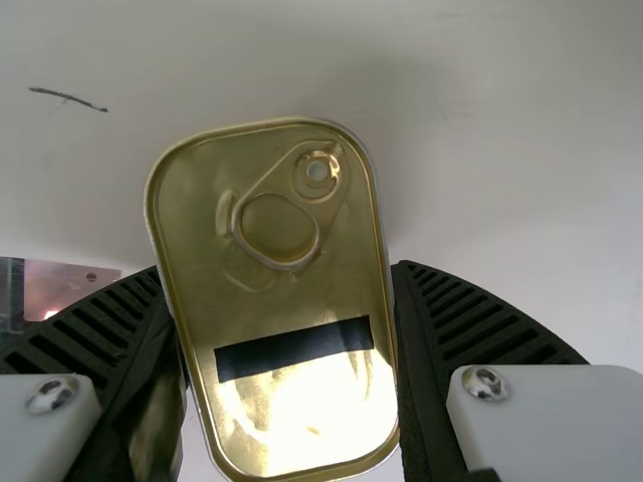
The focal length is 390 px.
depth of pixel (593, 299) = 16.6 centimetres
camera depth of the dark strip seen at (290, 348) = 10.1 centimetres
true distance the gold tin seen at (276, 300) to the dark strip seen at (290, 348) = 1.3 centimetres
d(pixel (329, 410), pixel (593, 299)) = 13.2 centimetres
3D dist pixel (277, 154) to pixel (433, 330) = 5.5 centimetres
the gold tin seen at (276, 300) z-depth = 9.9 centimetres
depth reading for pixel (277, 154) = 9.5 centimetres
